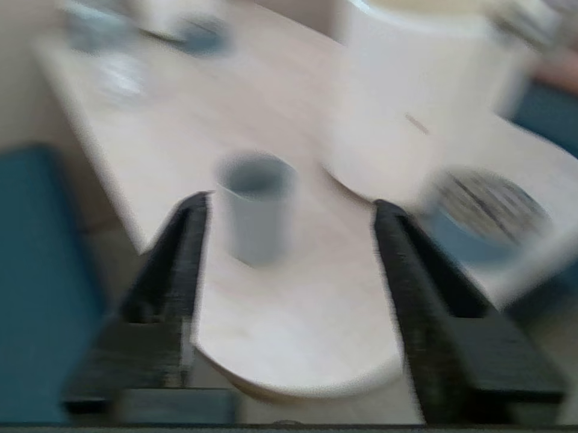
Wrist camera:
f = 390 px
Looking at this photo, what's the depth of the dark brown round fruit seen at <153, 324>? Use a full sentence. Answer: I can't find the dark brown round fruit in this picture.
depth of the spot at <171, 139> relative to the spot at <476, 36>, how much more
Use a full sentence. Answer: Along the viewing axis, the spot at <171, 139> lies beyond the spot at <476, 36> by 0.28 m.
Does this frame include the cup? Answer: yes
